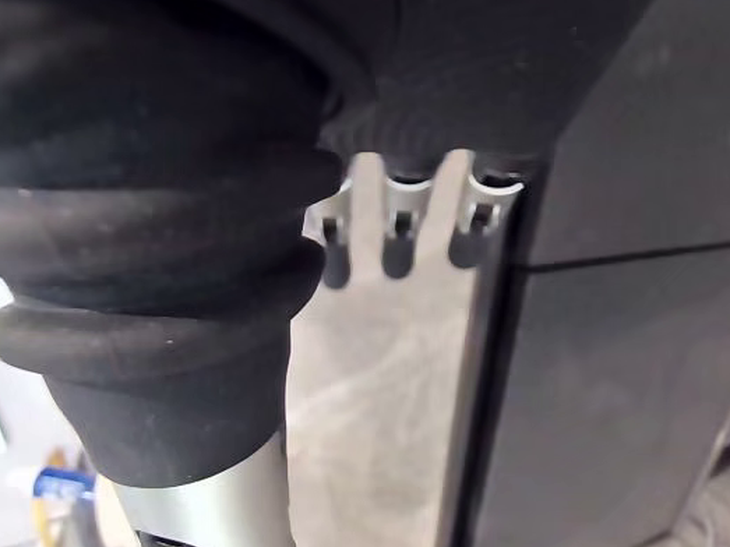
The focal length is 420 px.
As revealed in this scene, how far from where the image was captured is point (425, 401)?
0.965 feet

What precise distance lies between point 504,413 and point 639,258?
0.16 metres

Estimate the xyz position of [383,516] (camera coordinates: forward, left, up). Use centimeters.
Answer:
(32.3, -1.4, -19.2)

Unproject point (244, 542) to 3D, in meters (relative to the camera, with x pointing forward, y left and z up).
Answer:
(0.074, 0.022, -0.049)

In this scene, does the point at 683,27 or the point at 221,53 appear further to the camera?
the point at 683,27

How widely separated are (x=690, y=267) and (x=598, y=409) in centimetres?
15.1

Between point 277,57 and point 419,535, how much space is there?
396 millimetres

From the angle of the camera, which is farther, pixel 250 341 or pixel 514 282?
pixel 514 282

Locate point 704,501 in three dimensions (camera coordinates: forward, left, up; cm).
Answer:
(71.1, -59.3, -39.9)

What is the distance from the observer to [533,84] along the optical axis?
7.4 cm

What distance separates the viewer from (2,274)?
4.9 centimetres

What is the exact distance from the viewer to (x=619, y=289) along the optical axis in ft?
1.12

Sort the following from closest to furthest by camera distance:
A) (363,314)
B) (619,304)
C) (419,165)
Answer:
(419,165) → (363,314) → (619,304)

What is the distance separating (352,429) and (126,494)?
219 millimetres

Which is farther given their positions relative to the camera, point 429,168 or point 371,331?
point 371,331

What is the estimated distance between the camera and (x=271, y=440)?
0.252 feet

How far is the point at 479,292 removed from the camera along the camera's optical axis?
27.9 cm

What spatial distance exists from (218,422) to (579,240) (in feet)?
0.97

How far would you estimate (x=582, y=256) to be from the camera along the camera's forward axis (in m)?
0.31

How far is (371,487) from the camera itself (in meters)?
0.30

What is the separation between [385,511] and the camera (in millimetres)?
322

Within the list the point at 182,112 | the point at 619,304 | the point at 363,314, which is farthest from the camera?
the point at 619,304

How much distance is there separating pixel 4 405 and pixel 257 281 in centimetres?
81.0
